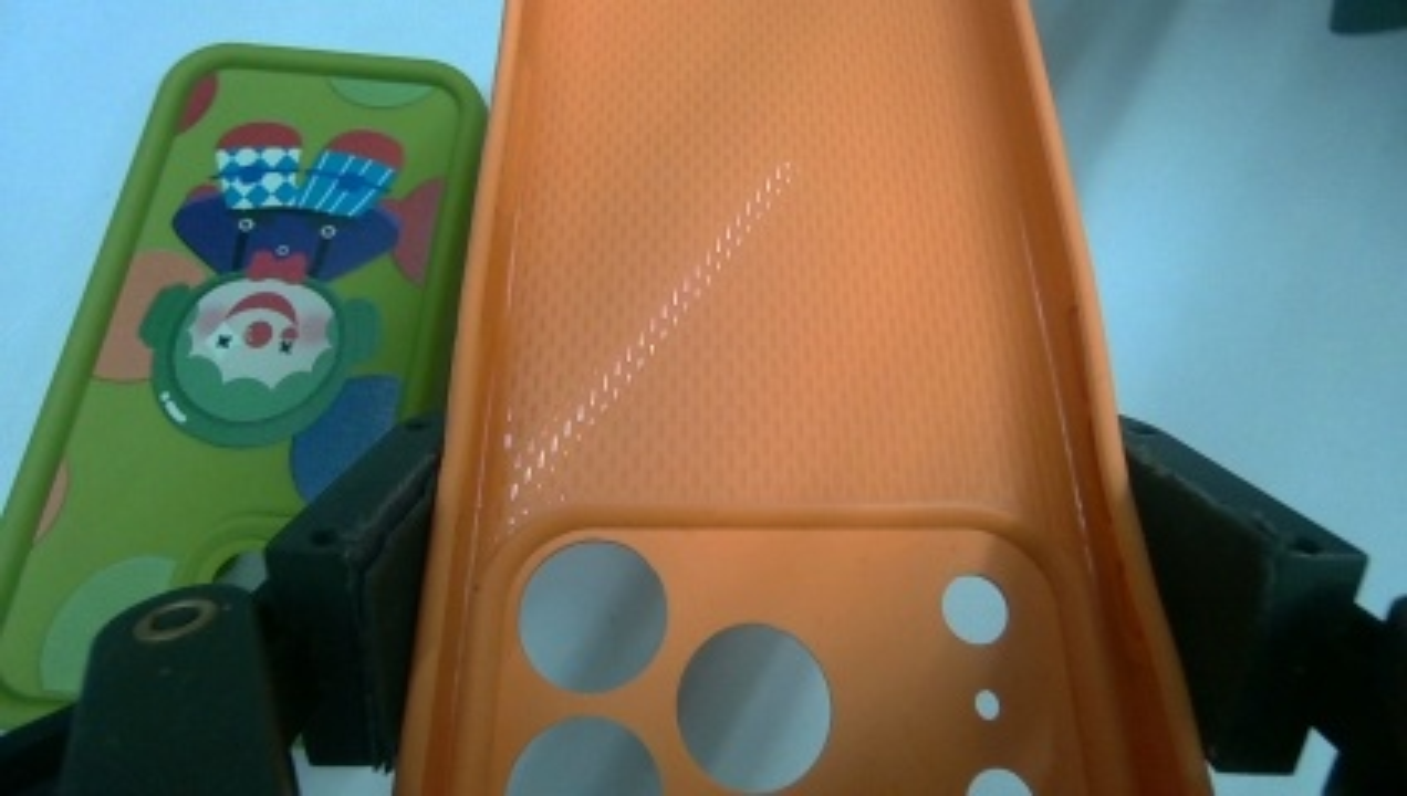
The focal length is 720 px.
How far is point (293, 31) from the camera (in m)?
0.19
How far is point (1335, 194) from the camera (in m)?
0.19
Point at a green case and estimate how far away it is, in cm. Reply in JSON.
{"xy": [260, 339], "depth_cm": 15.1}
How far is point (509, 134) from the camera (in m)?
0.09
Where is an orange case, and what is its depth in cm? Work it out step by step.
Position in the image: (784, 396)
Edges: (451, 395), (1108, 398)
Apparent size = √((1108 − 451)² + (398 − 395)²) = 657 px
Real size ≈ 7.1 cm
Depth = focal length × real size ÷ apparent size = 720 × 7.1 ÷ 657 = 7.8 cm
